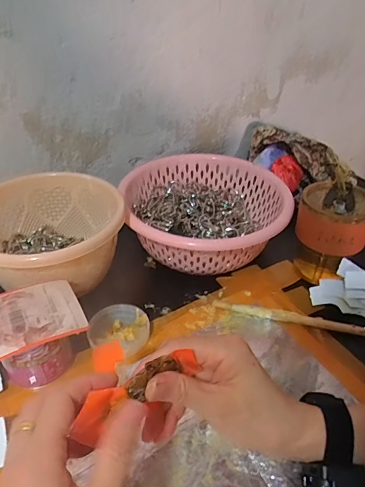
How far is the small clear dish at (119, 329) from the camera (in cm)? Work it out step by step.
Opposite edges: (86, 331), (150, 331)
Actual span: about 6.9 cm
Span in the image = 150 - 86 = 64 px
Focal length: about 390 px
Distance = focal length * actual span / span in the image = 390 * 6.9 / 64 = 42.0 cm
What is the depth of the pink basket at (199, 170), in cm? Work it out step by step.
Opposite edges: (125, 212), (294, 212)
Actual span: about 23.3 cm
Span in the image = 294 - 125 = 169 px
Distance = focal length * actual span / span in the image = 390 * 23.3 / 169 = 53.8 cm
